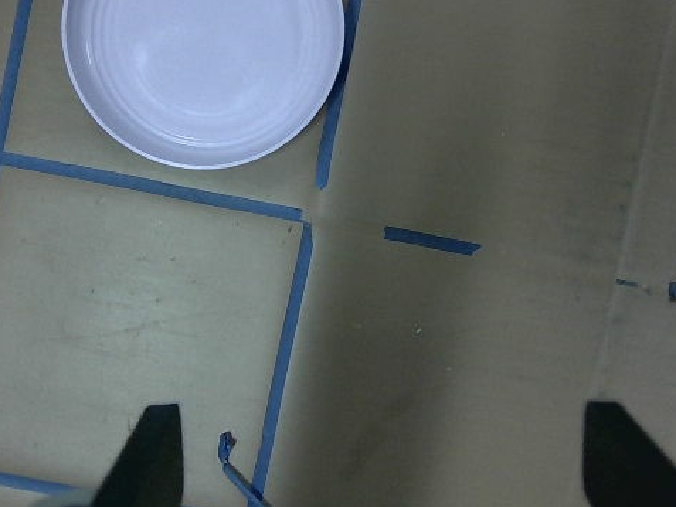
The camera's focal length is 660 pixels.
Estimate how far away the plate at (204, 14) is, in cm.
47.3
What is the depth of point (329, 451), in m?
0.506
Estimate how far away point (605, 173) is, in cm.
50.6
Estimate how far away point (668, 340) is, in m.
0.511
